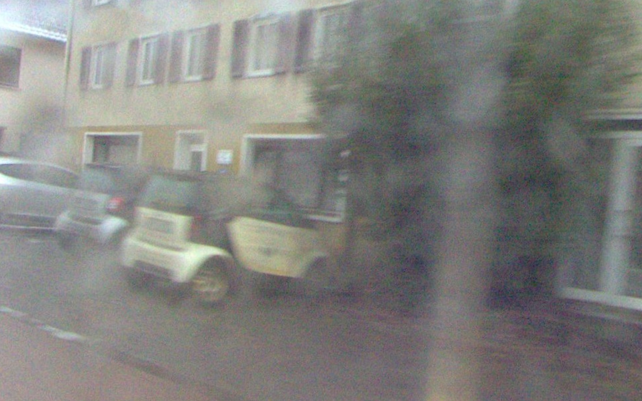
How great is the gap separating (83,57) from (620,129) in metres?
16.6

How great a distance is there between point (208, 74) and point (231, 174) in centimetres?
250

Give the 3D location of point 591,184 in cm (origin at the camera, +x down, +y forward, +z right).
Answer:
(-19, 790, 338)

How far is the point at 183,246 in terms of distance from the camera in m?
7.91

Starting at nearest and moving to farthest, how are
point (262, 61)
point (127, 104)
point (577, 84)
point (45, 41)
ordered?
point (577, 84), point (262, 61), point (127, 104), point (45, 41)

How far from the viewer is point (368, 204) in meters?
8.87

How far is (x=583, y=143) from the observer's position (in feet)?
27.5

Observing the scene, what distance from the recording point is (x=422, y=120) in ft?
26.3

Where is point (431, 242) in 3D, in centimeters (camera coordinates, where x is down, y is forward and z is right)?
(48, 774, 132)

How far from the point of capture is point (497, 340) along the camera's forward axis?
7.11m

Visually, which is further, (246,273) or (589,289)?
(589,289)

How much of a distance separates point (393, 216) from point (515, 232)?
1.46 metres

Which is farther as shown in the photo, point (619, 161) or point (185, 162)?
point (185, 162)

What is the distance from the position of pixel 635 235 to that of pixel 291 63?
8.01 meters

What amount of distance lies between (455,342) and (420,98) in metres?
2.82

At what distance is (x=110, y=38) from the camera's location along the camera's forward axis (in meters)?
19.6

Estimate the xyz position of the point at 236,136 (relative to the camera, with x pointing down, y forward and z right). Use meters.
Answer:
(-1.36, 14.91, -1.82)

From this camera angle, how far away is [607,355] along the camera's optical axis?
6542mm

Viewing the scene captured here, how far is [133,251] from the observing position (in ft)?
28.0

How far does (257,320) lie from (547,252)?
11.4ft

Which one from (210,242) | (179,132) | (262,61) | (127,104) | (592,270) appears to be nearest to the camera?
(210,242)

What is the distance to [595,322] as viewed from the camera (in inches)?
280

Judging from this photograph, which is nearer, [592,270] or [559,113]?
[559,113]
